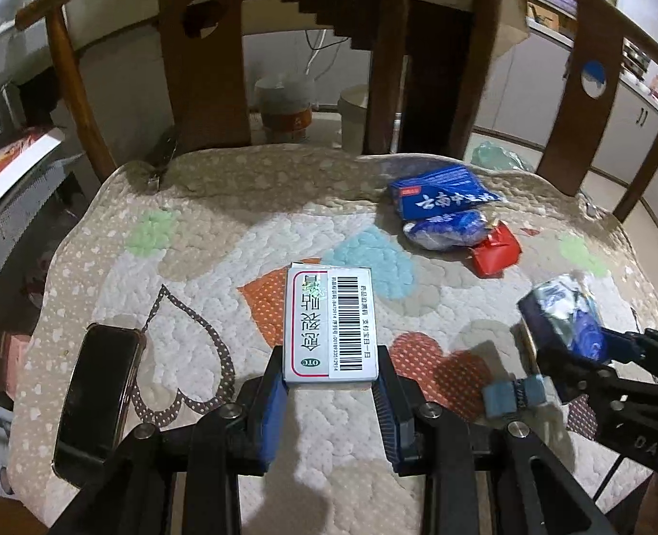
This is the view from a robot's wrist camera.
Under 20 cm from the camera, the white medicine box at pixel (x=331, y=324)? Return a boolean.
True
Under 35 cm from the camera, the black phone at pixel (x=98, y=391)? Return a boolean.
True
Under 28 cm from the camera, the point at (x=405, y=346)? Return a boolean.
True
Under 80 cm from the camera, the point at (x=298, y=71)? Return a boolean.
False
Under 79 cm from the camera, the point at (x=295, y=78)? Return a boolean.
False
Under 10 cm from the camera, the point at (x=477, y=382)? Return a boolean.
False
